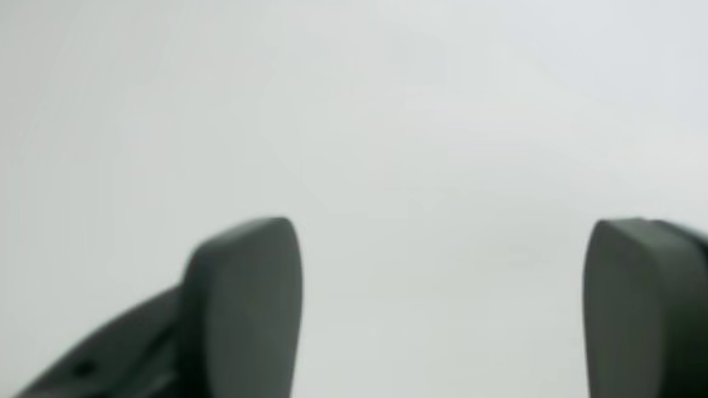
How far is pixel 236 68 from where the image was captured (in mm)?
239

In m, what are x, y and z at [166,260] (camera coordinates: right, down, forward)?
(-0.057, 0.020, 0.226)

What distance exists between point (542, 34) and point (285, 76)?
88 mm

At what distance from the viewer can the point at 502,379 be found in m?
0.215

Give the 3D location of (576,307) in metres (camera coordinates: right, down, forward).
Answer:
(0.074, 0.036, 0.219)

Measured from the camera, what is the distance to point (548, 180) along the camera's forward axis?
228 mm

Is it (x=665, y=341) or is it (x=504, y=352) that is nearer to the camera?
(x=665, y=341)

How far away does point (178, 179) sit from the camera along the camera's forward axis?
232 mm

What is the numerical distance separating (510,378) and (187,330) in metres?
0.153

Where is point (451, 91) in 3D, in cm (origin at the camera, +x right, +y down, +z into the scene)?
(3.4, -3.5, 23.5)

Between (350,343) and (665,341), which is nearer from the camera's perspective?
(665,341)

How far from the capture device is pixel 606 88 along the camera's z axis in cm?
23.4

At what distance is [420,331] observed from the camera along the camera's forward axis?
0.219 metres

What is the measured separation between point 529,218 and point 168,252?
0.117 m

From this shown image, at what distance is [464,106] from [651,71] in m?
0.068

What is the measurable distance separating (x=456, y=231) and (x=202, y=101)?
91 millimetres

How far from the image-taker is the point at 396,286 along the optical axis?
22.2 centimetres

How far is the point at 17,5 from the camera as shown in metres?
0.245

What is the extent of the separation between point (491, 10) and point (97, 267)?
0.153 meters

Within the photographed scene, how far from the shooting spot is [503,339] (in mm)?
218
